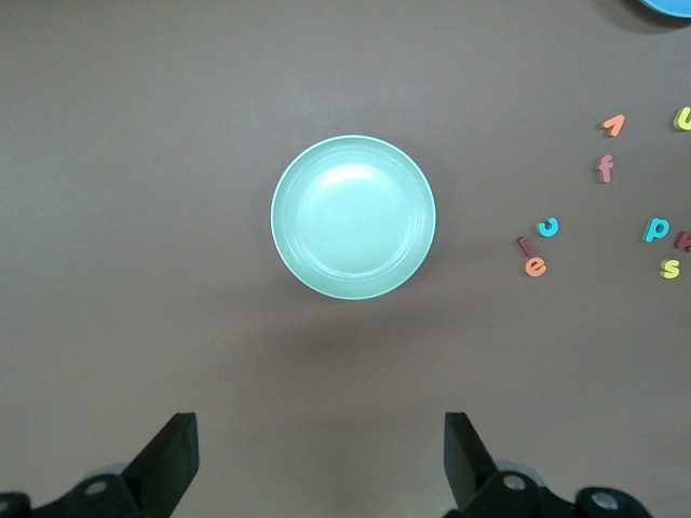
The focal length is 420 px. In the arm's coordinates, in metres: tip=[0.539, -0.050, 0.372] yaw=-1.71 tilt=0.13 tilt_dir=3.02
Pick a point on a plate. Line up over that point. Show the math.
Plate: at (353, 216)
Going straight down, the gripper lands at: (339, 249)
Offset right in the image ≈ 0.019 m
Offset up in the image ≈ 0.040 m
Image right, in the arm's axes = (cos(yaw), sin(yaw)) = (cos(-1.71), sin(-1.71)) = (-0.139, -0.990)
Image up, in the arm's axes = (-sin(yaw), cos(yaw)) = (0.990, -0.139)
Move = offset right × image right + offset up × image up = 0.019 × (-0.139, -0.990) + 0.040 × (0.990, -0.139) = (0.037, -0.024) m
New position = tip + move = (0.539, -0.050) + (0.037, -0.024) = (0.576, -0.074) m
Length of the move = √(0.037² + (-0.024)²) = 0.044 m
Lined up already (within 0.02 m)? 0.044 ≥ 0.02, so no
